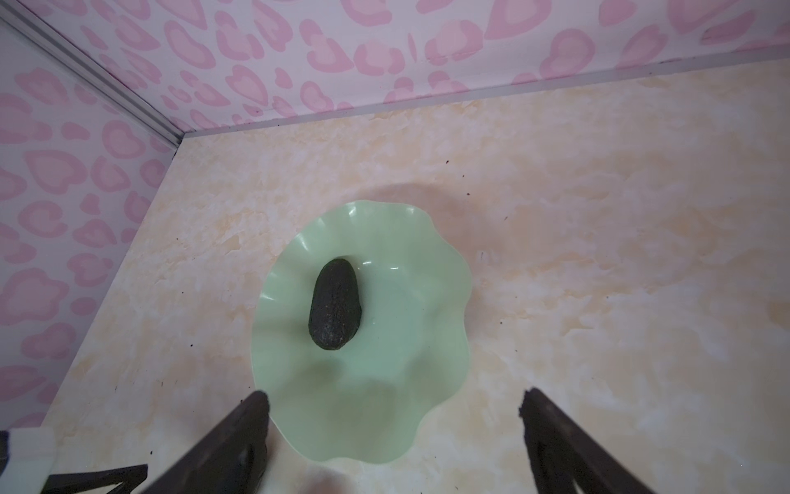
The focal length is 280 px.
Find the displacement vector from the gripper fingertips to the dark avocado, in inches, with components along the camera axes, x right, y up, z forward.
-2.2, -0.4, 7.4
